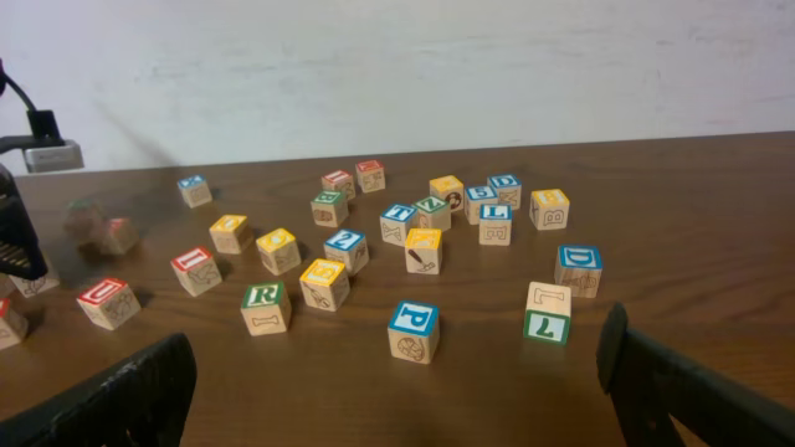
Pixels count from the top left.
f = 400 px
(1) is the green-faced cube at (266, 309) thinner than 1 inch across
Solution: nope
(2) The yellow-faced cube at (548, 200) and the green-faced cube at (266, 309): which one is nearer to the camera?
Solution: It looks like the green-faced cube is nearer.
(3) check: width of the yellow-faced cube at (548, 200) < 0.7 inches?
Solution: nope
